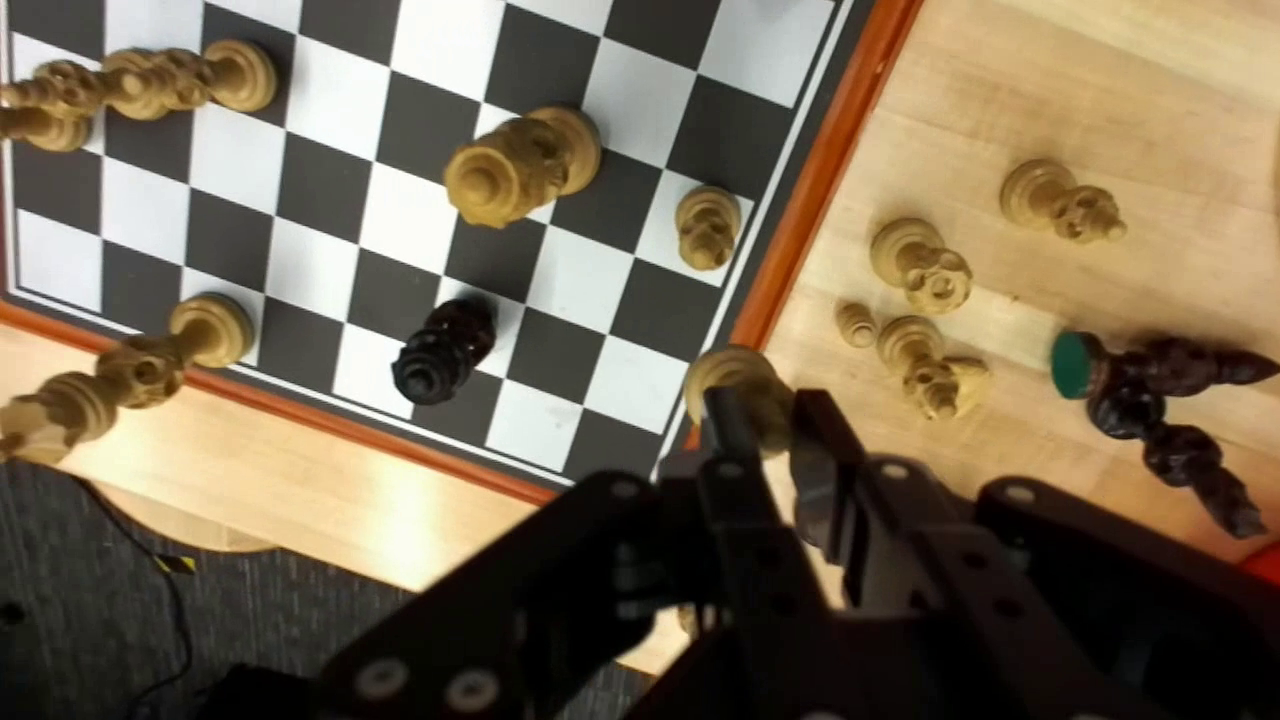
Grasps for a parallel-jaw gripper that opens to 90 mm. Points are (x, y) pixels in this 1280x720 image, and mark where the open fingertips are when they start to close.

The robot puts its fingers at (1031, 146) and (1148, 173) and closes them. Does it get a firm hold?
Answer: No

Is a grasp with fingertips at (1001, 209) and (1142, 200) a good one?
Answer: Yes

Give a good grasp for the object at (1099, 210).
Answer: [[1006, 212], [1135, 208]]

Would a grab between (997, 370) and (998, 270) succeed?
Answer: No

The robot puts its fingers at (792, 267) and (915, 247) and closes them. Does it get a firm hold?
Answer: No

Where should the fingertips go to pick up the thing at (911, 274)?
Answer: [[875, 303], [969, 225]]

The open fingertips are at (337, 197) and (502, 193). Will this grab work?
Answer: No

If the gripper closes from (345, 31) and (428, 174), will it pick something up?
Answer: No

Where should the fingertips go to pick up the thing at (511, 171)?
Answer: [[474, 100], [552, 235]]

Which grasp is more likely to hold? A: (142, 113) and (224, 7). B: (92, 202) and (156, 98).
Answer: A

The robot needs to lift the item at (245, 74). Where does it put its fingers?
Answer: [[177, 15], [211, 135]]

